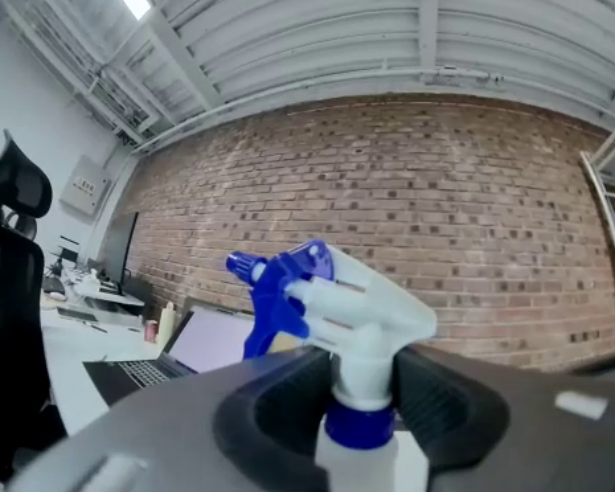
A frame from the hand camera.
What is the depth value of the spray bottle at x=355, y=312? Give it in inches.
3.3 in
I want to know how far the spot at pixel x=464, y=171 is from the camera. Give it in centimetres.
72.9 cm
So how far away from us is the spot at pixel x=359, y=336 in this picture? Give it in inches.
3.3 in
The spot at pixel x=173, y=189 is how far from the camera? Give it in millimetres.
1558 mm
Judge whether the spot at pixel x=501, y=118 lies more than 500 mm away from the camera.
yep
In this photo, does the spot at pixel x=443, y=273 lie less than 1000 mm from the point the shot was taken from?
yep
